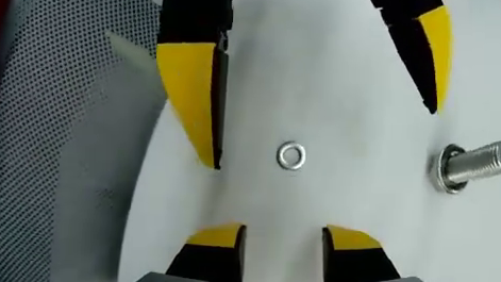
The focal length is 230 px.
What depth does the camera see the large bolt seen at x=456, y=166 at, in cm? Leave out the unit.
11.2
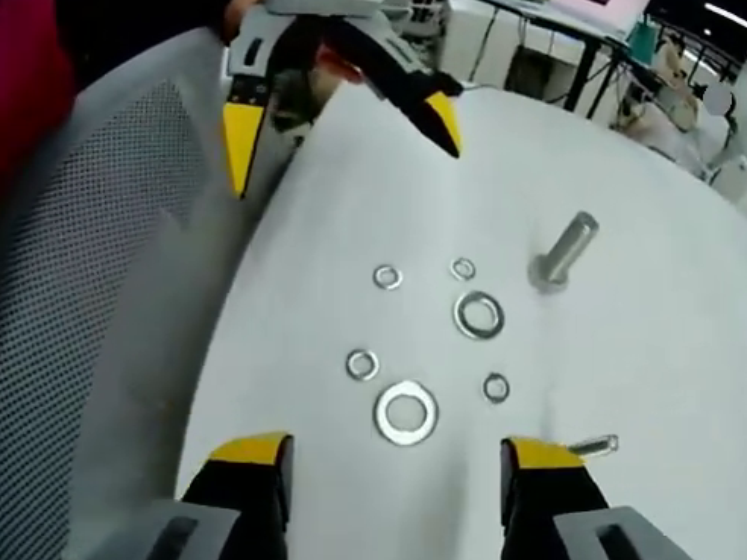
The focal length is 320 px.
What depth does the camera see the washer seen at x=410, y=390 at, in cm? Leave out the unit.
17.6
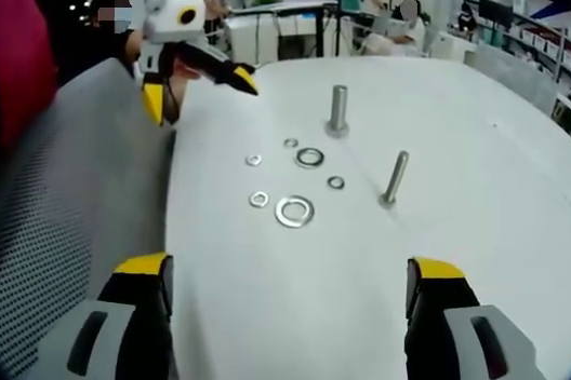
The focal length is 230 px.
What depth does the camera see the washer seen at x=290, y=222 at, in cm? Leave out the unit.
19.8
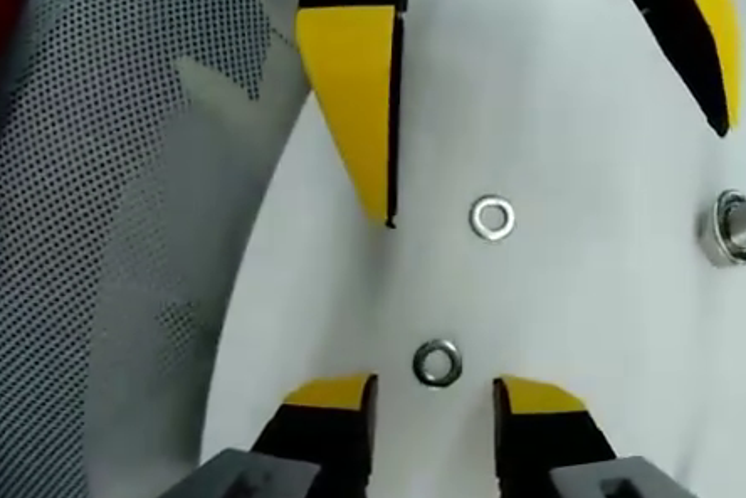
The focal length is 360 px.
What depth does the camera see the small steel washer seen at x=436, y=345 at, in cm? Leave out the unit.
13.2
